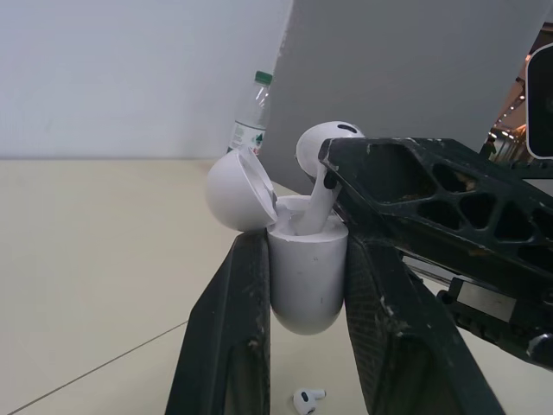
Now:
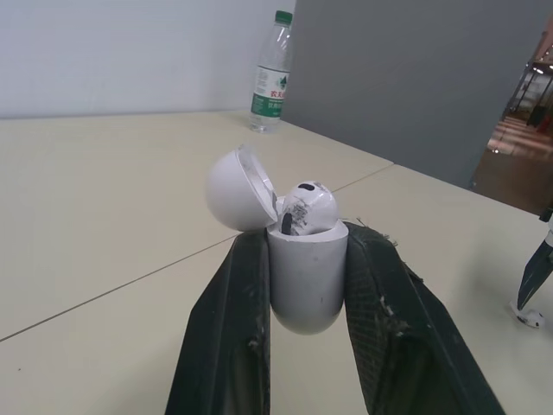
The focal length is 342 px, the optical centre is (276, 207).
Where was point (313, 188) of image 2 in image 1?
moved
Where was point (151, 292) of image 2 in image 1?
[91, 397]
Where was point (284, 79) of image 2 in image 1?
[260, 136]
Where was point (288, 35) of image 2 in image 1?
[266, 94]
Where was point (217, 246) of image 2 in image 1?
[175, 330]
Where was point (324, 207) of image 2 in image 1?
moved
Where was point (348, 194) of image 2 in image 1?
hidden
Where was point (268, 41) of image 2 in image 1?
[246, 98]
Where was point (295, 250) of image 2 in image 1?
moved
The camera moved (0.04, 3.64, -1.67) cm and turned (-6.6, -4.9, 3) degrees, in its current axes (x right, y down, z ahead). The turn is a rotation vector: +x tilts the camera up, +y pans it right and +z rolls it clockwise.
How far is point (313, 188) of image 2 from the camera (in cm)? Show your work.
In image 1: it moved, so can't triangulate
Depth by eye ≈ 8.4 cm
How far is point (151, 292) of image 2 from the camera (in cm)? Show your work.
In image 1: (91, 397)
Lens distortion: small
Corrected for the turn = (91, 397) rotated by (6.6, 4.9, -3) degrees = (144, 350)
Parallax in y = 350 - 292 = 58 px
Pixels from centre = 350 - 207 = 143 px
Depth = (focal length × move down - pixels from centre × move ahead) / parallax = (342 × 3.64 - 143 × (-1.67)) / 58 = (1244.88 - (-238.81)) / 58 = 1483.69 / 58 = 25.6 cm
